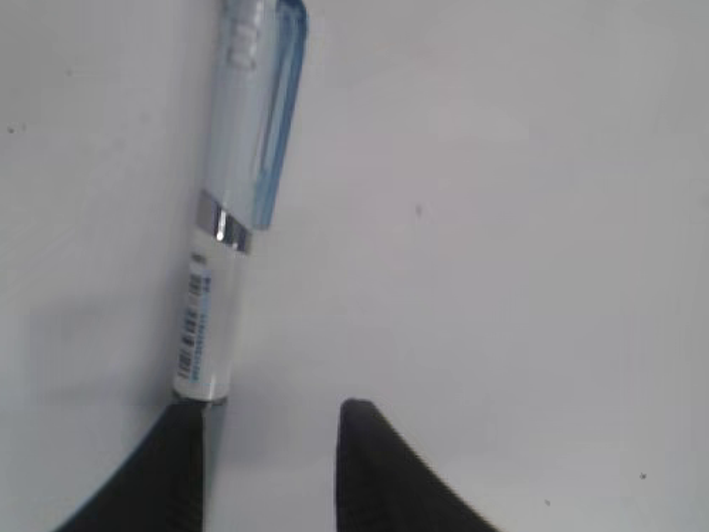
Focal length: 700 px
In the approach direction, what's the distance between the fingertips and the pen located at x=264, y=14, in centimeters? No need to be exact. 3
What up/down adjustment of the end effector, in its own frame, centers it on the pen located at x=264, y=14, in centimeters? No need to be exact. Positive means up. 7
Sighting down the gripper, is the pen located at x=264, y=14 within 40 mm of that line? no
